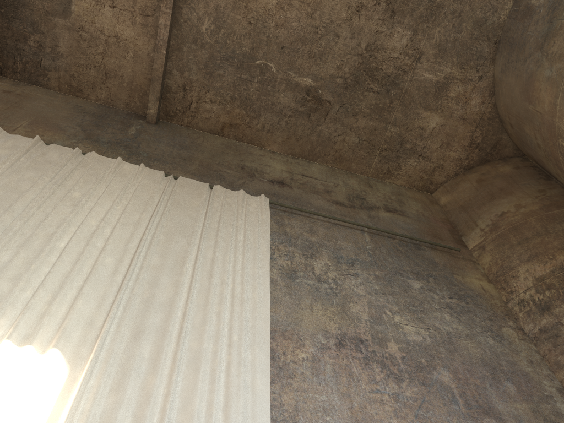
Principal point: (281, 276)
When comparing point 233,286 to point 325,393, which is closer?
point 325,393

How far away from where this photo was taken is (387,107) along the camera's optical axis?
10.1 metres

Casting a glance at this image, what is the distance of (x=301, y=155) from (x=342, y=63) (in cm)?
201

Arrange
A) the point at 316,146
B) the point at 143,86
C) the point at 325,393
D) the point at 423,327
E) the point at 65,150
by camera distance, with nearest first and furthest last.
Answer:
the point at 325,393 < the point at 423,327 < the point at 65,150 < the point at 143,86 < the point at 316,146

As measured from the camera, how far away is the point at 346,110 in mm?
10079

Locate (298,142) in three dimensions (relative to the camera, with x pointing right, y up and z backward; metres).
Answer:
(0.36, 2.89, -10.44)

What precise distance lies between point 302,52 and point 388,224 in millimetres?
3789

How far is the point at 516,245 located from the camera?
8340 millimetres

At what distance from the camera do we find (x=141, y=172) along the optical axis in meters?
7.43

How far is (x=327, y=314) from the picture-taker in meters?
6.06

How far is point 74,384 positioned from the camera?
3.98 metres

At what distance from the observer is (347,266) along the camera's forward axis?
23.7ft

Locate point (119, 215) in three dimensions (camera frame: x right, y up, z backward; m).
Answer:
(-2.12, 0.81, -6.32)

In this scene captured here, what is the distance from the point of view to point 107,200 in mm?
6464

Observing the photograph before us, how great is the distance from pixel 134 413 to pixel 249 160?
6715 mm

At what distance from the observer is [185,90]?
9.78m

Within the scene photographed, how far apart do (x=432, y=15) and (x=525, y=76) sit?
213 centimetres

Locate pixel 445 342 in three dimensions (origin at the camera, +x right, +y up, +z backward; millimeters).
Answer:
(2134, -851, -6305)

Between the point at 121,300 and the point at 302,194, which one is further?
the point at 302,194

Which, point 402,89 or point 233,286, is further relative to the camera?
point 402,89

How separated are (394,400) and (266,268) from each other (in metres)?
2.28

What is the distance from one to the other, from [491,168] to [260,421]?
867cm

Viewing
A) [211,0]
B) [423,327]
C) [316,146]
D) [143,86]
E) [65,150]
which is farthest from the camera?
[316,146]
